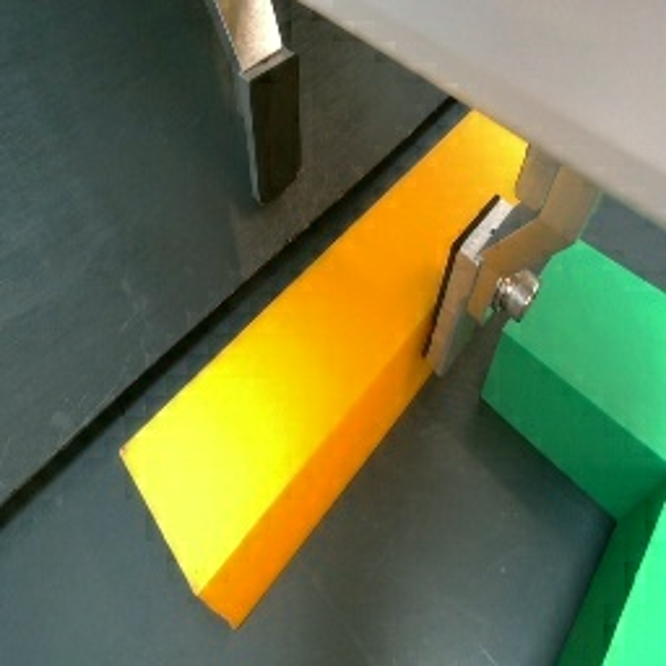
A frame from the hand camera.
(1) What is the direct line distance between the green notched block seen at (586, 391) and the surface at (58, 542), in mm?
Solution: 165 millimetres
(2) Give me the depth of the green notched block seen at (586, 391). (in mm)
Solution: 113 millimetres
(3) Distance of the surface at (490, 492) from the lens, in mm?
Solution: 132 millimetres
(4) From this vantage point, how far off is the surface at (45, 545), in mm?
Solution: 131 millimetres
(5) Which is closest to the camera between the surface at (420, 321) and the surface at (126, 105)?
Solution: the surface at (420, 321)
